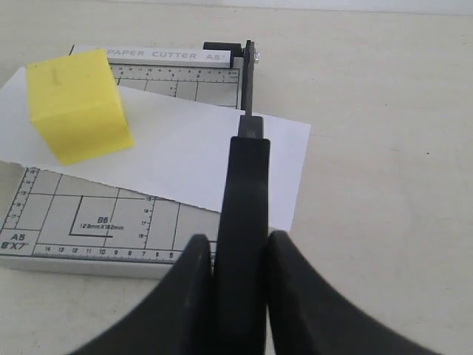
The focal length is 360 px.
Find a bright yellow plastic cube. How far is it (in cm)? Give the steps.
Location: (76, 109)
Edge pixels: (60, 57), (90, 158)
Size in the image = sqrt((90 - 60)^2 + (158 - 57)^2) = 105 px
Actual size ≈ 8.3 cm
Depth = focal length * actual size / size in the image = 360 * 8.3 / 105 = 28.5 cm
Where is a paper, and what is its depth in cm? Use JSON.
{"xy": [176, 162], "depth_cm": 30.7}
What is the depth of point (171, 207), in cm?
28.4
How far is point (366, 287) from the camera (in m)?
0.282
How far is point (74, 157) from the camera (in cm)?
30.1
